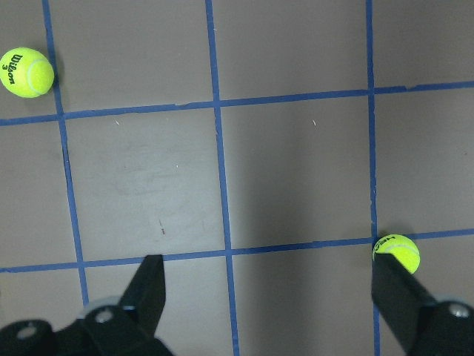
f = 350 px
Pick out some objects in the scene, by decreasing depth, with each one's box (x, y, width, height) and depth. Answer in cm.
- yellow tennis ball: [373, 234, 48, 40], 50.7 cm
- yellow tennis ball: [0, 47, 54, 51], 46.2 cm

